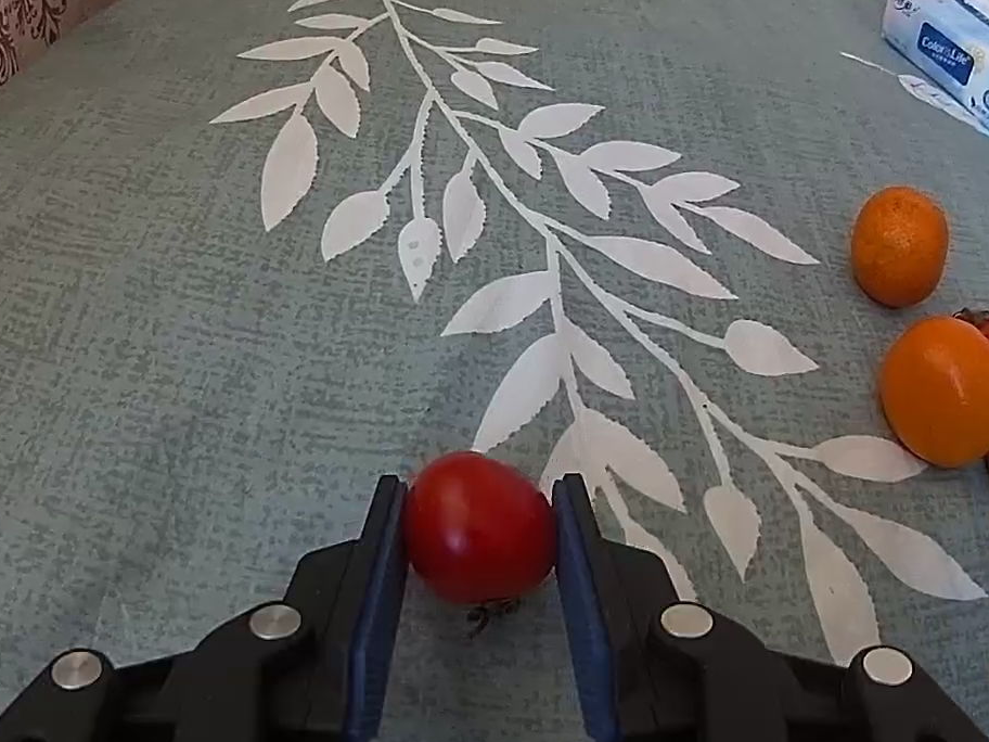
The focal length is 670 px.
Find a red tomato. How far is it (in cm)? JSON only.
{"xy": [479, 526], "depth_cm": 10.5}
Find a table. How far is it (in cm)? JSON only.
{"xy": [76, 369], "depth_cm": 14.0}
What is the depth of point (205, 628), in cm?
11.1
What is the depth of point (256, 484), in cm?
13.5
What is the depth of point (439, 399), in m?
0.155
